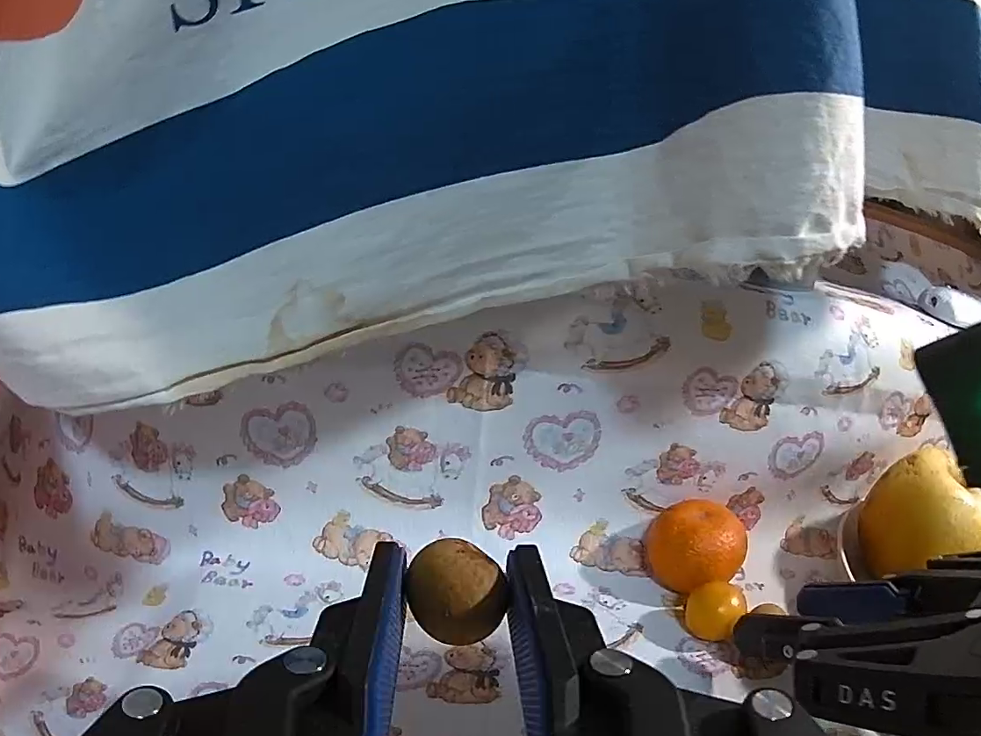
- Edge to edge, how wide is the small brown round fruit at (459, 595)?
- 2 centimeters
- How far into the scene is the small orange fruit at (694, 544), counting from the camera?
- 23 centimeters
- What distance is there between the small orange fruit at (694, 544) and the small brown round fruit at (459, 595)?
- 17 centimeters
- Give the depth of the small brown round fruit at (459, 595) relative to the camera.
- 11 centimeters
